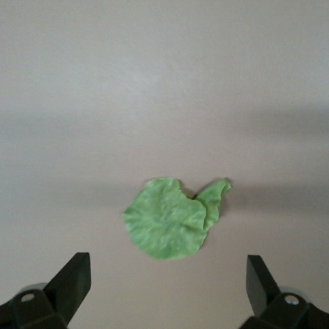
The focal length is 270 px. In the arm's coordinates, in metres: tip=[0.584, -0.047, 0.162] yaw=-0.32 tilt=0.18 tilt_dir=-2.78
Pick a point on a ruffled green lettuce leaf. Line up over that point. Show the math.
Ruffled green lettuce leaf: pixel (173, 218)
Going straight down, the gripper lands at: (196, 190)
Error right in the picture: about -0.029 m
Error up in the picture: about -0.035 m
Picture right, in the arm's axes = (cos(yaw), sin(yaw)) = (cos(-0.32), sin(-0.32)) = (0.949, -0.315)
Picture up, in the arm's axes = (-sin(yaw), cos(yaw)) = (0.315, 0.949)
Move = error right * picture right + error up * picture up = -0.029 * (0.949, -0.315) + (-0.035) * (0.315, 0.949) = (-0.039, -0.024) m
Target = tip + move = (0.584, -0.047) + (-0.039, -0.024) = (0.545, -0.071) m
Length of the move = sqrt((-0.039)^2 + (-0.024)^2) = 0.046 m
Lined up before moving (within 0.02 m)? 0.046 >= 0.02, so no
